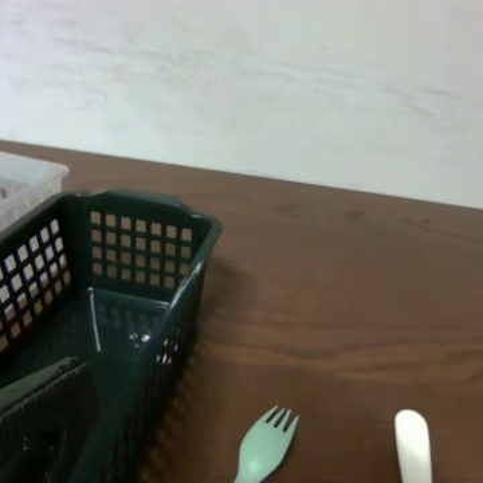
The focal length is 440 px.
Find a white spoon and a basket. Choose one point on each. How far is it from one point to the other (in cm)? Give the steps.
White spoon: at (412, 428), depth ≈ 28.8 cm
Basket: at (78, 287), depth ≈ 35.3 cm
Difference across the image ≈ 26.9 cm
Depth difference = 35.3 − 28.8 = 6.5 cm
Total distance = √(difference across the image² + depth difference²) = √(26.9² + 6.5²) = 27.7 cm
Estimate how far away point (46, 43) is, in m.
0.520
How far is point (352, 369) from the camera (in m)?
0.332
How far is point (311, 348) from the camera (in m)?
0.346
